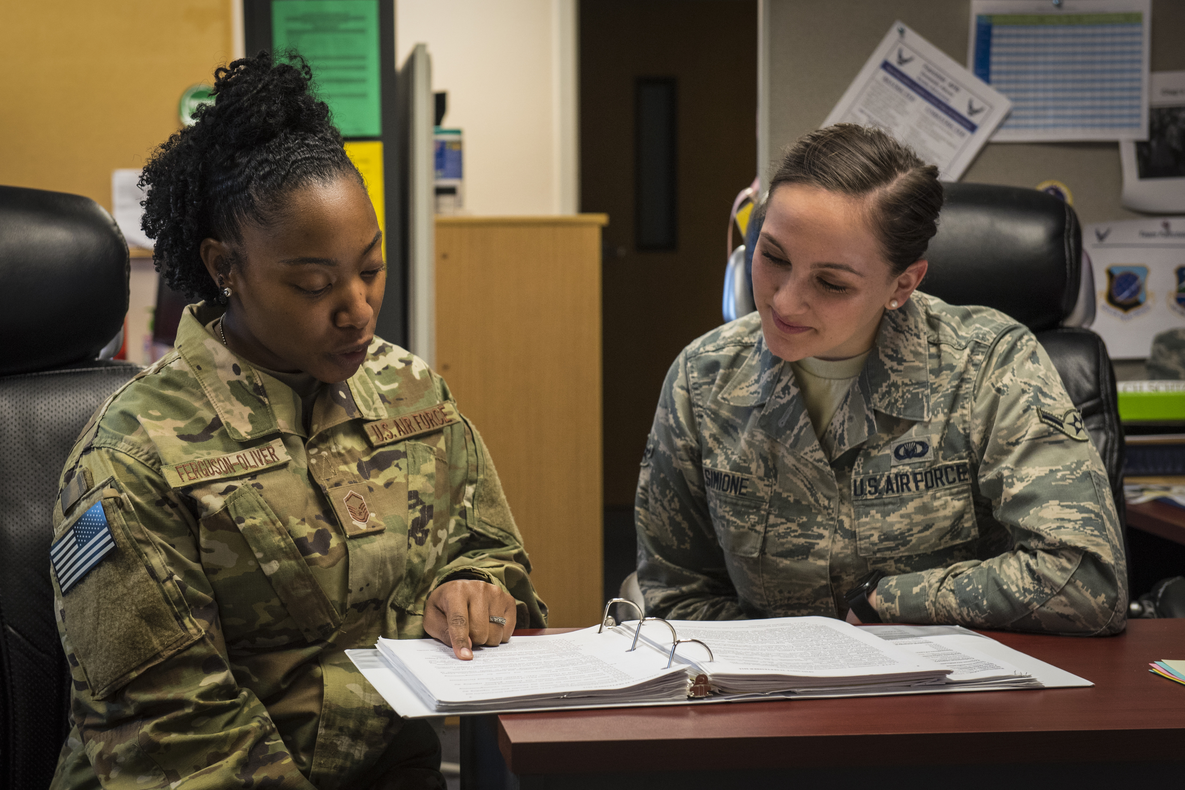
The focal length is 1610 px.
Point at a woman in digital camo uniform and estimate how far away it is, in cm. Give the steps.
Location: (871, 433)
Edge pixels: (754, 256), (1020, 629)
Size in pixels = √((1020 − 754)² + (629 − 256)²) = 458 px
Actual size ≈ 48.1 cm
Distance = focal length × actual size ÷ size in pixels = 1610 × 48.1 ÷ 458 = 169.1 cm
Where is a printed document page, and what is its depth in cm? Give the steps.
Location: (534, 671)
Edge pixels: (392, 666), (686, 673)
Size in pixels = √((686 − 392)² + (673 − 666)²) = 294 px
Actual size ≈ 24.6 cm
Distance = focal length × actual size ÷ size in pixels = 1610 × 24.6 ÷ 294 = 134.7 cm
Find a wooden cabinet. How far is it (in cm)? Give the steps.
Location: (532, 382)
Edge pixels: (504, 218), (578, 623)
Size in pixels = √((578 − 504)² + (623 − 218)²) = 412 px
Actual size ≈ 84.2 cm
Distance = focal length × actual size ÷ size in pixels = 1610 × 84.2 ÷ 412 = 329.0 cm
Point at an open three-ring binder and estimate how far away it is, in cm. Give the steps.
Location: (697, 663)
Edge pixels: (359, 669), (1088, 681)
Size in pixels = √((1088 − 359)² + (681 − 669)²) = 729 px
Actual size ≈ 61.5 cm
Distance = focal length × actual size ÷ size in pixels = 1610 × 61.5 ÷ 729 = 135.8 cm
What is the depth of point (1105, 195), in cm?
251.5
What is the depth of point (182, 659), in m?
1.412
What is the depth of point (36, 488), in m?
1.672
